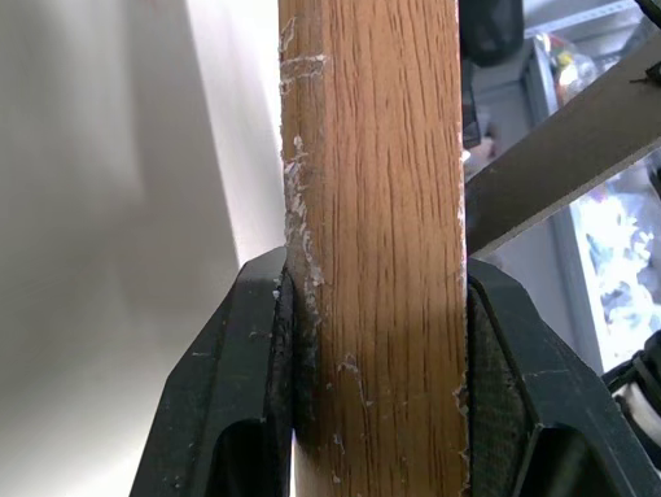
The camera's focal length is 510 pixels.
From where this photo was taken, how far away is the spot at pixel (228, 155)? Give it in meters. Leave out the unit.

0.207

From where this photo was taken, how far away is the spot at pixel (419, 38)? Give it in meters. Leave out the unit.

0.077

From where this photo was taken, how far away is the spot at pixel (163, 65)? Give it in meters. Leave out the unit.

0.170

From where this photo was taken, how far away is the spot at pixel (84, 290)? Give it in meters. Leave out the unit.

0.114

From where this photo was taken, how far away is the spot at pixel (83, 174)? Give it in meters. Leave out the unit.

0.121

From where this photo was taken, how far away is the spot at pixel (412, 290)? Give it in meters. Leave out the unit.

0.074

